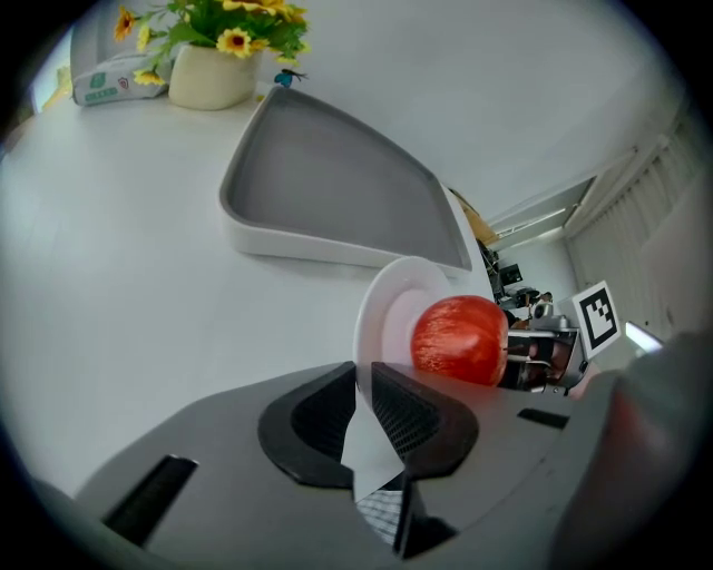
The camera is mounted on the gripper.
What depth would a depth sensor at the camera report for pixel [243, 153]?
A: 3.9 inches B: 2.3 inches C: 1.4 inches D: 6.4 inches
A
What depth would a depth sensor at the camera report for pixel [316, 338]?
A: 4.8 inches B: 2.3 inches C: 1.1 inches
A
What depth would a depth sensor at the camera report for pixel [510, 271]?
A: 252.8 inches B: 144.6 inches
B
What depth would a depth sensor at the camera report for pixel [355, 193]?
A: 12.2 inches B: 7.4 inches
B
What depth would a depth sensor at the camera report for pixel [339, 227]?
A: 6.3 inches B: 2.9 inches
A
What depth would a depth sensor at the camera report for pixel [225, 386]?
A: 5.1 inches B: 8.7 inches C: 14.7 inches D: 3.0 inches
D
